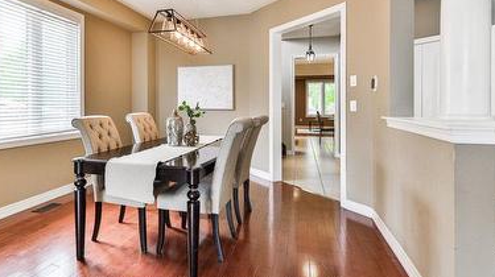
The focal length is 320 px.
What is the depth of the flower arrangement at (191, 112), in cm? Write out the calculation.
Edge pixels: (179, 103), (196, 123)
Real span ≈ 24.8 cm
Span in the image = √((196 - 179)² + (123 - 103)²) = 26 px
Depth = focal length · real span / span in the image = 320 · 24.8 / 26 = 305.2 cm
